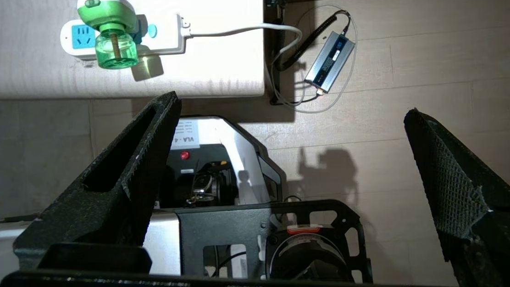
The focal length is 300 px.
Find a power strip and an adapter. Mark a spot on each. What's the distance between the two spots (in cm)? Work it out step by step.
Power strip: at (158, 37), depth ≈ 39.9 cm
Adapter: at (334, 54), depth ≈ 109.6 cm
Offset across the image ≈ 41.1 cm
Depth offset = 109.6 − 39.9 = 69.7 cm
Total distance = √(offset across the image² + depth offset²) = √(41.1² + 69.7²) = 80.9 cm
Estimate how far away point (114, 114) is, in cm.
117.7
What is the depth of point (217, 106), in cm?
121.0
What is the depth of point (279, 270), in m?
0.311
